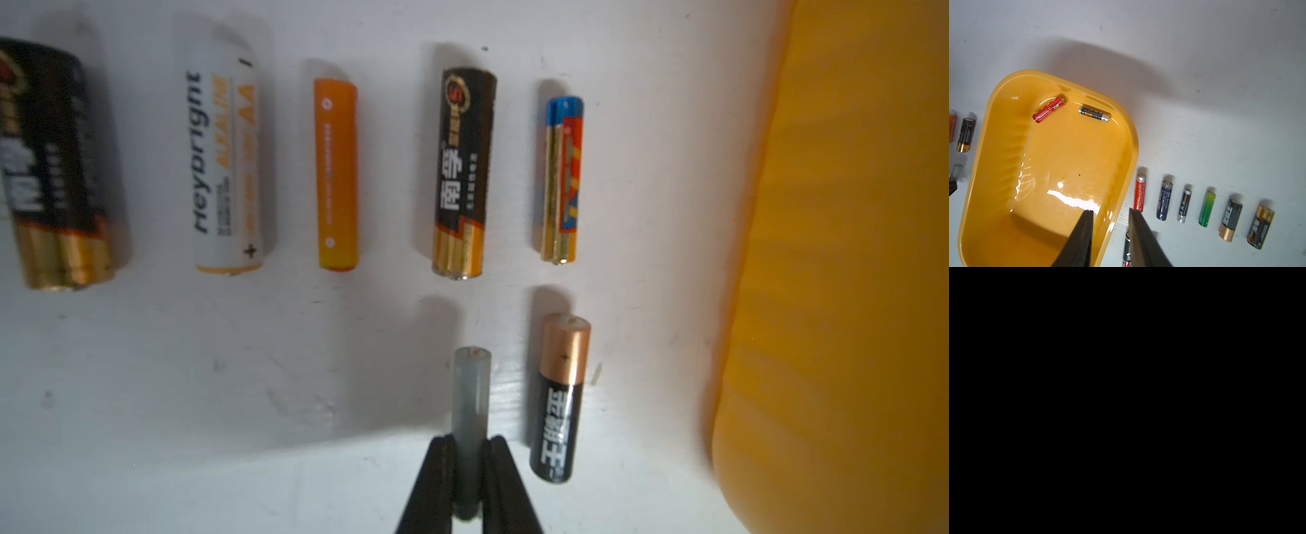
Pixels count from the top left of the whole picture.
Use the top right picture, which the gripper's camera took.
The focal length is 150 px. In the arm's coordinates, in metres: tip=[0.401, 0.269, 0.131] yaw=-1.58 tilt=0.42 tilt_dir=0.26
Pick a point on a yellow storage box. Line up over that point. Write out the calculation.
Yellow storage box: at (1136, 148)
Spot straight below the gripper: (1118, 168)
Offset right in the image ≈ 0.020 m
Offset up in the image ≈ 0.034 m
Image right, in the arm's axes = (cos(yaw), sin(yaw)) = (cos(-1.58), sin(-1.58)) = (-0.009, -1.000)
Image up, in the arm's axes = (-sin(yaw), cos(yaw)) = (1.000, -0.009)
Move = offset right · image right + offset up · image up = 0.020 · (-0.009, -1.000) + 0.034 · (1.000, -0.009) = (0.034, -0.020) m
Target = tip + move = (0.401, 0.269) + (0.034, -0.020) = (0.435, 0.249) m
Distance to move = √(0.034² + (-0.020)²) = 0.039 m
Lined up before the move (within 0.02 m)? 0.039 ≥ 0.02, so no
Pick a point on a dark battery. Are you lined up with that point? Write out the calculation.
Dark battery: at (1094, 113)
Spot straight below the gripper: (1118, 168)
Offset right in the image ≈ -0.032 m
Offset up in the image ≈ 0.068 m
Image right, in the arm's axes = (cos(yaw), sin(yaw)) = (cos(-1.58), sin(-1.58)) = (-0.009, -1.000)
Image up, in the arm's axes = (-sin(yaw), cos(yaw)) = (1.000, -0.009)
Move = offset right · image right + offset up · image up = -0.032 · (-0.009, -1.000) + 0.068 · (1.000, -0.009) = (0.068, 0.031) m
Target = tip + move = (0.401, 0.269) + (0.068, 0.031) = (0.469, 0.300) m
Distance to move = √(0.068² + 0.031²) = 0.075 m
Lined up (within 0.02 m)? 0.075 ≥ 0.02, so no
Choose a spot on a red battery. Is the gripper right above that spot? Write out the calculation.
Red battery: at (1049, 109)
Spot straight below the gripper: (1118, 168)
Offset right in the image ≈ -0.093 m
Offset up in the image ≈ 0.073 m
Image right, in the arm's axes = (cos(yaw), sin(yaw)) = (cos(-1.58), sin(-1.58)) = (-0.009, -1.000)
Image up, in the arm's axes = (-sin(yaw), cos(yaw)) = (1.000, -0.009)
Move = offset right · image right + offset up · image up = -0.093 · (-0.009, -1.000) + 0.073 · (1.000, -0.009) = (0.074, 0.092) m
Target = tip + move = (0.401, 0.269) + (0.074, 0.092) = (0.475, 0.361) m
Distance to move = √(0.074² + 0.092²) = 0.118 m
Lined up (within 0.02 m)? 0.118 ≥ 0.02, so no
